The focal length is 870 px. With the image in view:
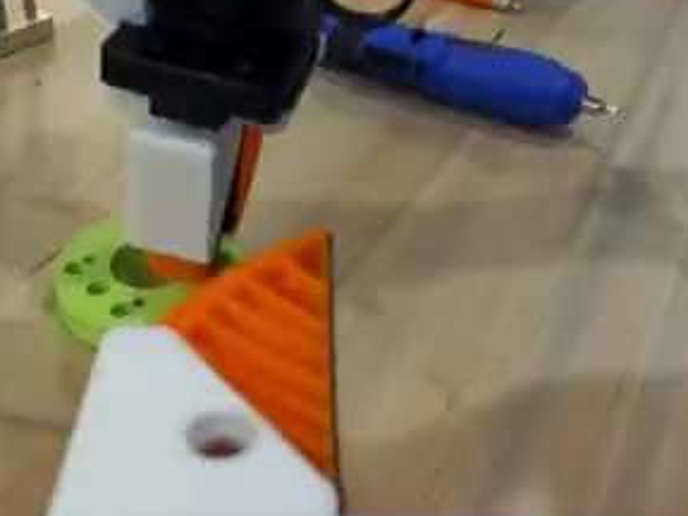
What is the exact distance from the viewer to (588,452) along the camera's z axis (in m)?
0.367

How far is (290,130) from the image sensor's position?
554 millimetres

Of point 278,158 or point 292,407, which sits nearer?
point 292,407

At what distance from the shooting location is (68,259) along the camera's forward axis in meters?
0.410

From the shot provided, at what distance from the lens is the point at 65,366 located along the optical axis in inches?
15.11

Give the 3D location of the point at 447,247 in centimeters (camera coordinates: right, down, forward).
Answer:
(5.6, -0.6, 46.8)

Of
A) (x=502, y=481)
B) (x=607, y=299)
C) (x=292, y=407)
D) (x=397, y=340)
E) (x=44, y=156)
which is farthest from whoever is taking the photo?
(x=44, y=156)

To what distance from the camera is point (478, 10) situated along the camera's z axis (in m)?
0.725

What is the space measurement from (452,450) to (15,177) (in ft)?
0.962

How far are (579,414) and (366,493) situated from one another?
0.104m

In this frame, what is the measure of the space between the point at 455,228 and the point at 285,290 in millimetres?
320

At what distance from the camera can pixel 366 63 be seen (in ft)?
1.949

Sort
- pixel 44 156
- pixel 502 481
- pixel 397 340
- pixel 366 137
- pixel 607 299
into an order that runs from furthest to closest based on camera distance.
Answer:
pixel 366 137 → pixel 44 156 → pixel 607 299 → pixel 397 340 → pixel 502 481

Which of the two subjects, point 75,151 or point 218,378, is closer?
point 218,378

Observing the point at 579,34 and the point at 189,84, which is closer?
the point at 189,84

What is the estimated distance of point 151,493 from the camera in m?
0.122

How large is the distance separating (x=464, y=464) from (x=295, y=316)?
0.214 metres

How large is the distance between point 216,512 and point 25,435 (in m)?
0.263

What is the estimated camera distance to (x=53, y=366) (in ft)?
1.258

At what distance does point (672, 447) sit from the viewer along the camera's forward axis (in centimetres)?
37.1

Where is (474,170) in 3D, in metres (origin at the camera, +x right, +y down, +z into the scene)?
(0.079, -0.053, 0.530)

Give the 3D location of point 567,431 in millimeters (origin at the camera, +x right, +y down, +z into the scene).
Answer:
(95, 73, 375)

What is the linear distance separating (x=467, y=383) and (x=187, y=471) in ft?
0.916
